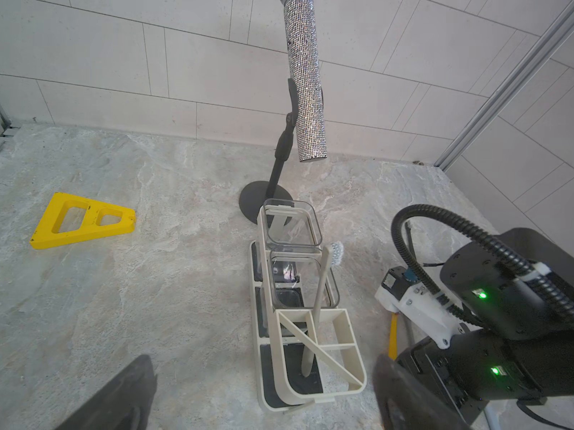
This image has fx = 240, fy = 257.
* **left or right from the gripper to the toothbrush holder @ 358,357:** right
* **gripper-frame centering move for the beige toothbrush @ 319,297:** 6 centimetres to the right; 8 centimetres down
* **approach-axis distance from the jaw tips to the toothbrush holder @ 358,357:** 9 centimetres
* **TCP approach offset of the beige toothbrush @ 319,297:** 12 centimetres
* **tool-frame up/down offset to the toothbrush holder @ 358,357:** 12 centimetres down
